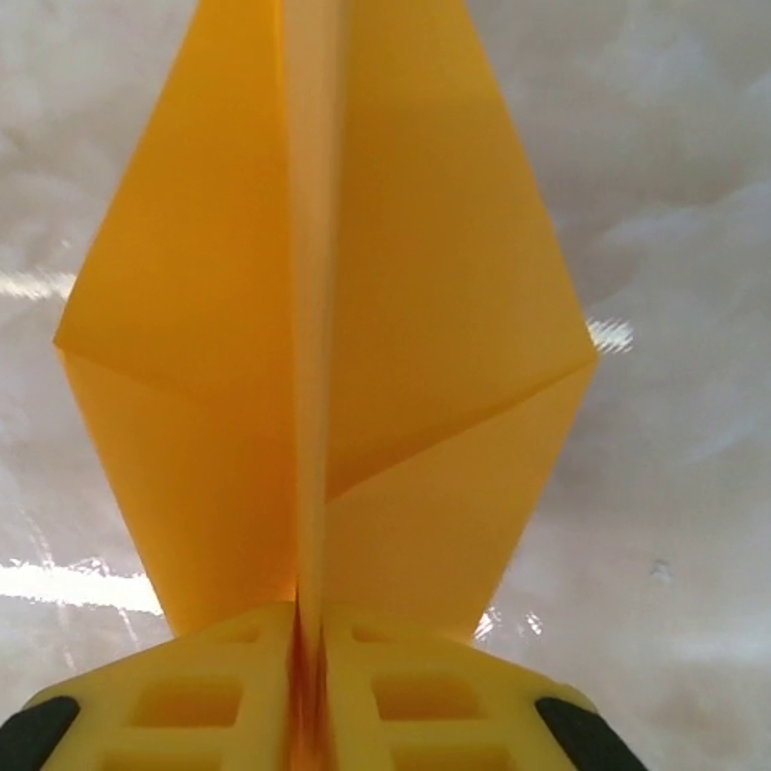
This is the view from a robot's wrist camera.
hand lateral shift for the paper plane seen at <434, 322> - right 18 millimetres
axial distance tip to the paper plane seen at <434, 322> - 16 millimetres
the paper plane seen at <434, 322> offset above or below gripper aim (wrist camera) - up 42 millimetres
